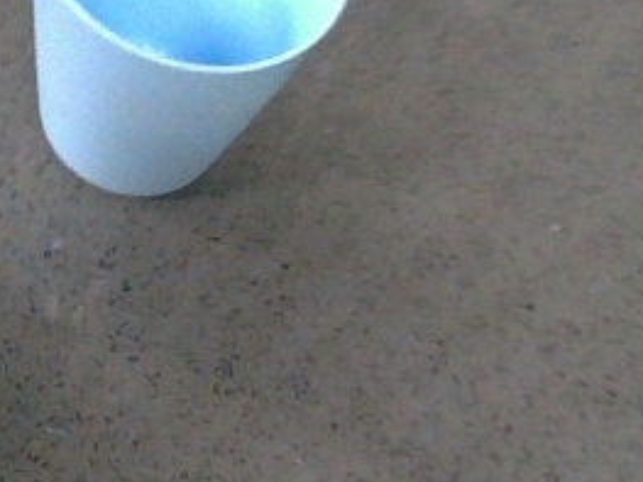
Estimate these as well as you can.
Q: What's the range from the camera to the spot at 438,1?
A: About 38.1 cm.
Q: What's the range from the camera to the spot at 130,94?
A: About 23.2 cm.
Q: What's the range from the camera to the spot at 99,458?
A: About 25.5 cm.
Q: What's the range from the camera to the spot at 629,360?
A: About 34.0 cm.
